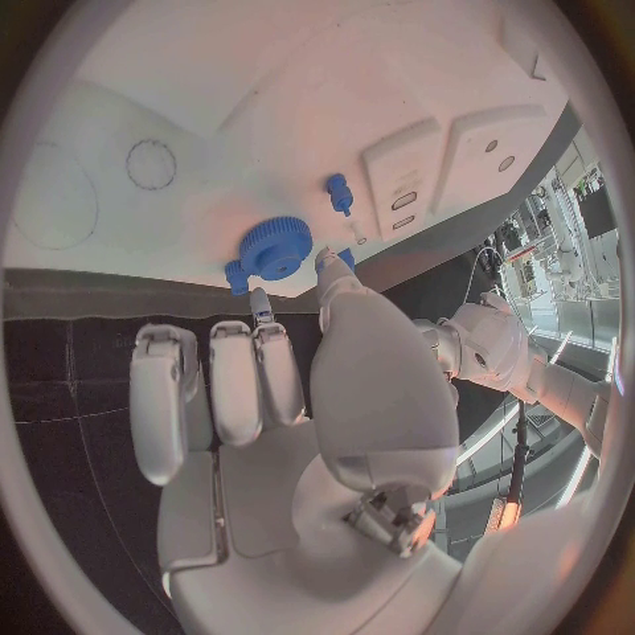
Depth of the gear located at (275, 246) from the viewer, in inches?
Along the camera's viewing axis, the gear located at (275, 246) is 4.9 in out.
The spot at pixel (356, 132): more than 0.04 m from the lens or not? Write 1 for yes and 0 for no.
1
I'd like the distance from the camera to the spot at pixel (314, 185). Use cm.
Looking through the camera, the spot at pixel (314, 185) is about 10.2 cm away.
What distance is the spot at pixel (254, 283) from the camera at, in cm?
Looking through the camera, the spot at pixel (254, 283) is about 20.1 cm away.
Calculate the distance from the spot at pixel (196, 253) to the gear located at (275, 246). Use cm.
Between the spot at pixel (196, 253) and the gear located at (275, 246), the distance is 6.1 cm.
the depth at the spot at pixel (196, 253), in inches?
Relative to the camera, the spot at pixel (196, 253) sits at a depth of 4.5 in.
